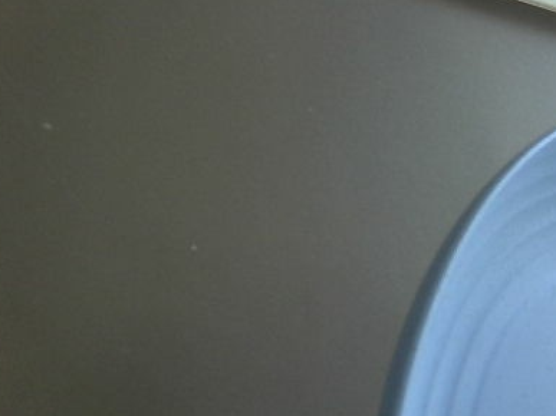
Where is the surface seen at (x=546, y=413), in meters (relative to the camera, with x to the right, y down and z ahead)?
(0.081, 0.062, 0.202)

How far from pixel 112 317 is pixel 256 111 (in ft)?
0.329

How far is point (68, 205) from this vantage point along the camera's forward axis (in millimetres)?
254

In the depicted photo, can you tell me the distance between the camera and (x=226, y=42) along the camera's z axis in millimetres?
276

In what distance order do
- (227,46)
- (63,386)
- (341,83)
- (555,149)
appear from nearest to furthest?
1. (555,149)
2. (63,386)
3. (227,46)
4. (341,83)

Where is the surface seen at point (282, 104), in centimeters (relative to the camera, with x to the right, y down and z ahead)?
(0.2, -4.5, 28.7)

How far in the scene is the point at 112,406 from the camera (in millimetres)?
263

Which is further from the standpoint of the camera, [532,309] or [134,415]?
[134,415]

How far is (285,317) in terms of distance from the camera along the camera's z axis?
29.0 centimetres

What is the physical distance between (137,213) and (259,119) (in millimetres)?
64

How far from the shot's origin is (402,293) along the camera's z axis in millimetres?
313

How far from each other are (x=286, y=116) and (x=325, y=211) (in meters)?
0.045

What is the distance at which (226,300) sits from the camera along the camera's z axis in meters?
0.279

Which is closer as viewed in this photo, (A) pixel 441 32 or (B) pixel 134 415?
(B) pixel 134 415

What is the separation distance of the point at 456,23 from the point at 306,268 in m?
0.143

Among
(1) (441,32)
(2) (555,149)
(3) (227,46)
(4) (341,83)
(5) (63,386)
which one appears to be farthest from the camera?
(1) (441,32)

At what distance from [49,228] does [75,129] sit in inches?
1.48

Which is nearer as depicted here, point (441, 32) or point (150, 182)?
point (150, 182)

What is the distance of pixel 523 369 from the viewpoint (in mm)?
201

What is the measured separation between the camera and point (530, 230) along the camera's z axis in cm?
20.0

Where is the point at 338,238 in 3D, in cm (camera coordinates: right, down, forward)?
(2.7, 1.4, 29.9)

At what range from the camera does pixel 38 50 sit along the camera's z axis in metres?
0.249

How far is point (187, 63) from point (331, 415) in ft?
0.537
